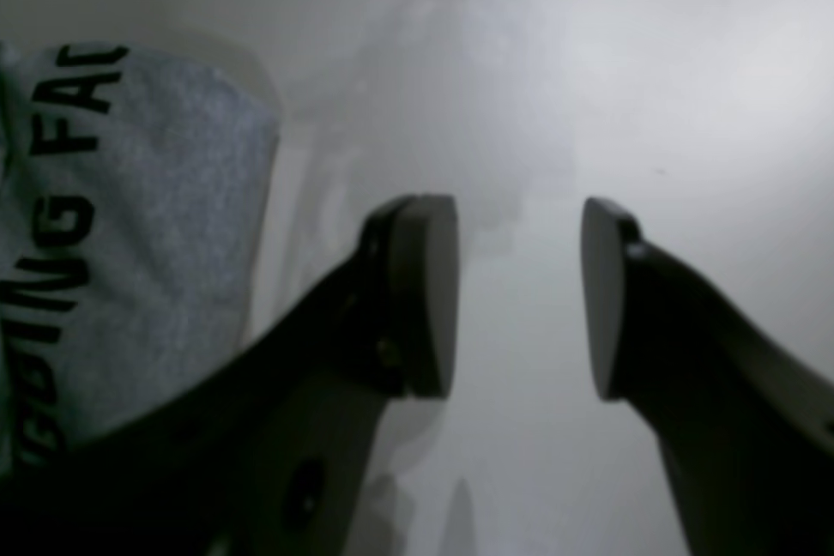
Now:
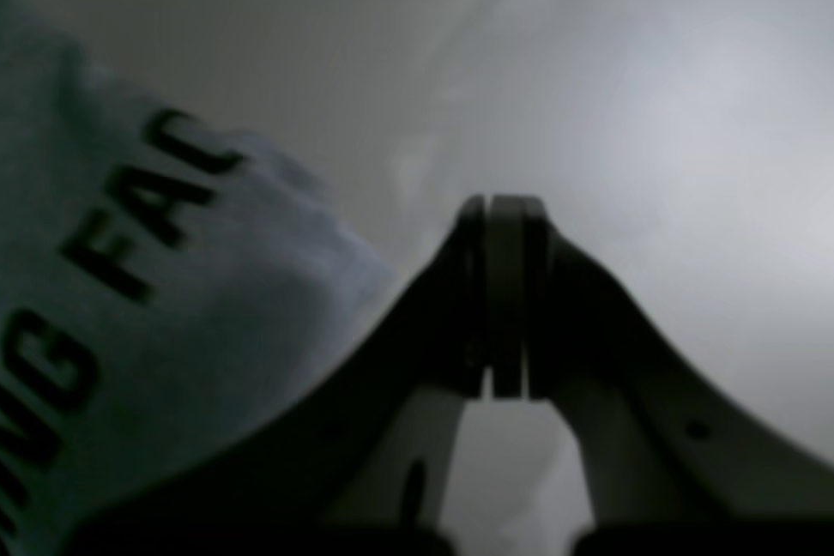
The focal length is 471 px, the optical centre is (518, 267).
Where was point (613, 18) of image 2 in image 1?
out of view
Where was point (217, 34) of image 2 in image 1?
[13, 27]
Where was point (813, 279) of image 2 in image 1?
[535, 67]
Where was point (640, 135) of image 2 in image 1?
[368, 3]
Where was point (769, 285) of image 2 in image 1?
[502, 81]
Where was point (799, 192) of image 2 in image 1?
[506, 9]
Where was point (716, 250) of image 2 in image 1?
[453, 68]
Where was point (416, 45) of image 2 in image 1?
out of view
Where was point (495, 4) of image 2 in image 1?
out of view
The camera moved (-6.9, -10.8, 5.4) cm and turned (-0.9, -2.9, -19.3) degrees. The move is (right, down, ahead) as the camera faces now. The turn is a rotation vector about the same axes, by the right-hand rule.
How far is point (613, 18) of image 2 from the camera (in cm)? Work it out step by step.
Same point in image 1: out of view, so can't triangulate
Depth ~ 20.7 cm
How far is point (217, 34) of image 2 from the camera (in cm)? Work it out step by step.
Same point in image 1: (13, 27)
Lens distortion: too large to triangulate
Depth ~ 18.8 cm
